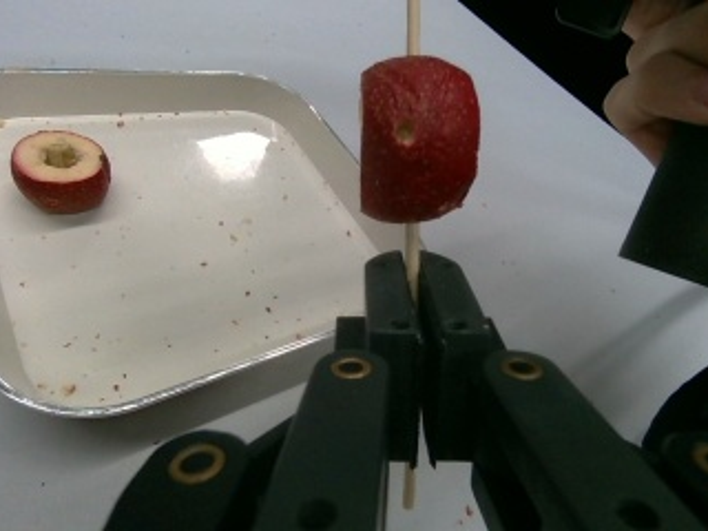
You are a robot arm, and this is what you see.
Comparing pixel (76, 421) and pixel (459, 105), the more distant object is pixel (76, 421).
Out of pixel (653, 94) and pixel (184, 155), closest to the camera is pixel (653, 94).
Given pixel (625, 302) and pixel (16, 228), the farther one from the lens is pixel (625, 302).
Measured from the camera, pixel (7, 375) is 12 centimetres away.
